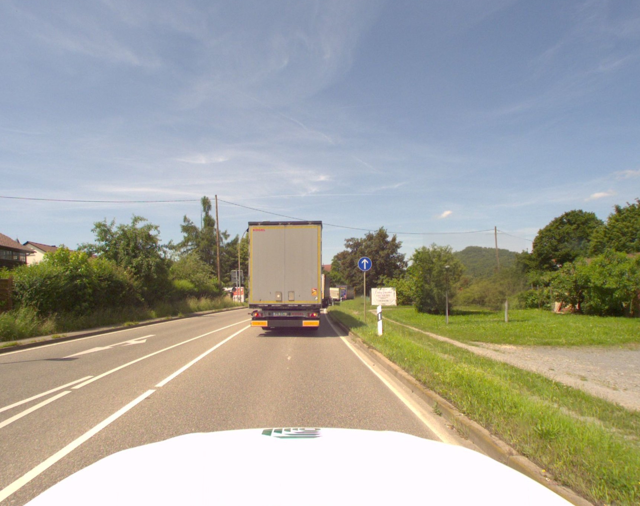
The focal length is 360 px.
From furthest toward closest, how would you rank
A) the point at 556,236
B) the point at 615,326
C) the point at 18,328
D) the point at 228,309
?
the point at 556,236 → the point at 228,309 → the point at 615,326 → the point at 18,328

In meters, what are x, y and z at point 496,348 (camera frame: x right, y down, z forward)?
(5.60, 3.07, 11.96)

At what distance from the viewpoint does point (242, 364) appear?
741 cm

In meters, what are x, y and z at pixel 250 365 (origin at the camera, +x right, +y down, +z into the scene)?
(-1.50, 2.34, 7.32)

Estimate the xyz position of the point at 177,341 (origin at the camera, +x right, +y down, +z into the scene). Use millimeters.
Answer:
(-4618, 2781, 10954)

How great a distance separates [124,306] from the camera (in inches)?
715

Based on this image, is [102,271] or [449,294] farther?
[449,294]

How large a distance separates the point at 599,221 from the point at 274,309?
202ft

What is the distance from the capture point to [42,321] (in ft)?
40.2

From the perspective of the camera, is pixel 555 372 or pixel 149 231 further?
pixel 149 231

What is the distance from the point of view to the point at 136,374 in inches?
249

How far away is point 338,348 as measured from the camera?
382 inches

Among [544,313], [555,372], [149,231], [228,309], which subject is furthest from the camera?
[228,309]

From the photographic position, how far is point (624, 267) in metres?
17.7

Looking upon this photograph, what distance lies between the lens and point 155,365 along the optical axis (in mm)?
7261

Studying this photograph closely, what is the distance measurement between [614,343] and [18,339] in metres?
19.8

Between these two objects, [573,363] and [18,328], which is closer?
[573,363]

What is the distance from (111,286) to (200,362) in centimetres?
1173

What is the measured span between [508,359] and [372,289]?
93.8ft

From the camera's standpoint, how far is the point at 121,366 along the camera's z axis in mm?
7050

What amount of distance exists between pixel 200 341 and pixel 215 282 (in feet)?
91.4

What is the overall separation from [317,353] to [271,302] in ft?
12.5

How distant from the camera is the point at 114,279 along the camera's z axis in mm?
16810
